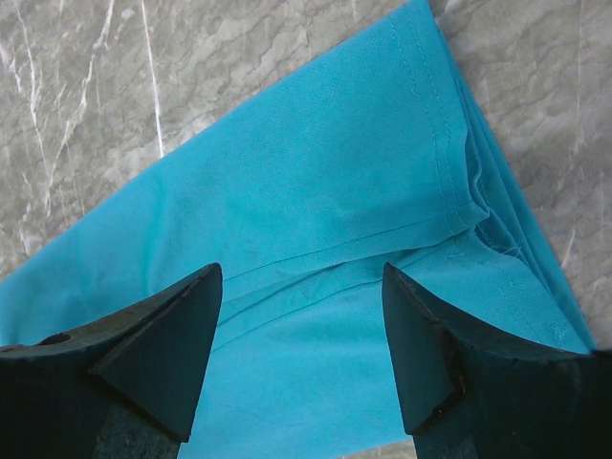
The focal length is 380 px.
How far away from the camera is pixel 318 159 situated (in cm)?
20.1

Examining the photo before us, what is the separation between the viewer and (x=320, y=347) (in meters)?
0.239

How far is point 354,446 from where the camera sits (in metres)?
0.248

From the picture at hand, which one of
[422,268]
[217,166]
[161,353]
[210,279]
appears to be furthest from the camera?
[217,166]

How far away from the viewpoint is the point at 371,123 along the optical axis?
188 mm

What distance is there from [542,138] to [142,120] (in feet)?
0.741

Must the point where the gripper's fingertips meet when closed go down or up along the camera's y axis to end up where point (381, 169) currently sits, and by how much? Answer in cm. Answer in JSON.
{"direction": "up", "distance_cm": 4.8}

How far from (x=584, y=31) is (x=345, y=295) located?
6.69 inches

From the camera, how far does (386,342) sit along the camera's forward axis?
0.731 feet

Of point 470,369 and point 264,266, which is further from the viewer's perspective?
point 264,266

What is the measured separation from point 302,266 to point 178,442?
5.14 inches

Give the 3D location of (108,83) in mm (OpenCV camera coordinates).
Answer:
(-130, -92, 237)

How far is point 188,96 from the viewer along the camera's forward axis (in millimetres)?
222

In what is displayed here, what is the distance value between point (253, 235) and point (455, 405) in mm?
175

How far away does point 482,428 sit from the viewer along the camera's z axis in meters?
0.063

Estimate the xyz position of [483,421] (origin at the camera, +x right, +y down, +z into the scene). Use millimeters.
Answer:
(28, 32, 62)

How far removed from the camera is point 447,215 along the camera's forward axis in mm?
188

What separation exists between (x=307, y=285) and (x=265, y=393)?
91 mm

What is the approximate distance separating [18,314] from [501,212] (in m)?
0.373

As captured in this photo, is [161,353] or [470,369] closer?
[470,369]

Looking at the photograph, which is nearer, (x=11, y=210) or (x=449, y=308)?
(x=449, y=308)

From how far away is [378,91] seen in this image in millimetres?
183

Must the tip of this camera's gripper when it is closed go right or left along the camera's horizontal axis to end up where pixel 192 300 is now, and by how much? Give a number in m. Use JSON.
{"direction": "left", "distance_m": 0.031}

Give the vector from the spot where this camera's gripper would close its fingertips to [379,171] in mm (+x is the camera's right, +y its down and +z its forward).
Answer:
(39, -48, 46)

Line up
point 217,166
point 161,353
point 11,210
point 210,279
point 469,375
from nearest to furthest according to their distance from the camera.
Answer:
1. point 469,375
2. point 161,353
3. point 210,279
4. point 217,166
5. point 11,210

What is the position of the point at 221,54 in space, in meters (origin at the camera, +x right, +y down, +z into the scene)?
(-0.052, -0.096, 0.209)

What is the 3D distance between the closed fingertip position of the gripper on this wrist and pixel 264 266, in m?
0.091
